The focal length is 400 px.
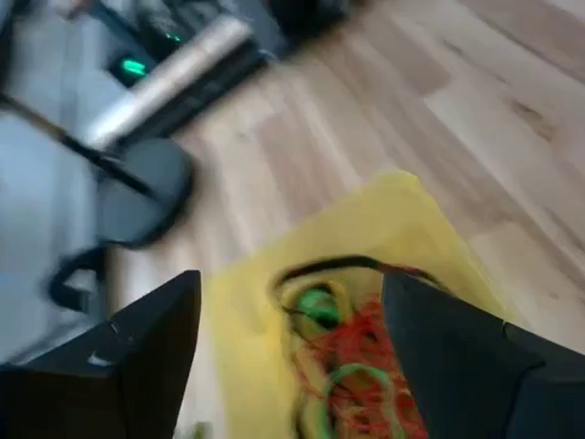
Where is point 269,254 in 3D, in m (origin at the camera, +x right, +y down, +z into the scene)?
(-0.019, 0.028, 0.312)

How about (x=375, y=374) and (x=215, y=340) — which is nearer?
(x=375, y=374)

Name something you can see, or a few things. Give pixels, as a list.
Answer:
- bands [341,354]

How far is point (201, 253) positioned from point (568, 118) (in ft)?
1.124

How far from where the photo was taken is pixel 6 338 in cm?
206.0

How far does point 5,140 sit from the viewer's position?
3455 mm

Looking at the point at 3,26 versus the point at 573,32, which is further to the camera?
the point at 573,32

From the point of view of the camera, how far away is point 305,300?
1.008 feet

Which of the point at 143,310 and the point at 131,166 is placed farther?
the point at 131,166

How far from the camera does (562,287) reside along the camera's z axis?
0.848ft

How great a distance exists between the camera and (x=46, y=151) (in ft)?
9.594

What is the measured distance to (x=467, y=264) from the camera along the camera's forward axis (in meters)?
0.291

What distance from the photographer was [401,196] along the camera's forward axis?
0.284 m

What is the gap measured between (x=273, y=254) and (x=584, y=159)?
0.230 m

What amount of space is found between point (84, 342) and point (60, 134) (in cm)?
40.3

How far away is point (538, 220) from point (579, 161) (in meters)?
0.051

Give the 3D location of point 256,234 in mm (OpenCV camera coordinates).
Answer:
(-37, 15, 397)

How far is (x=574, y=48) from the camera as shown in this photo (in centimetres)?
32.9
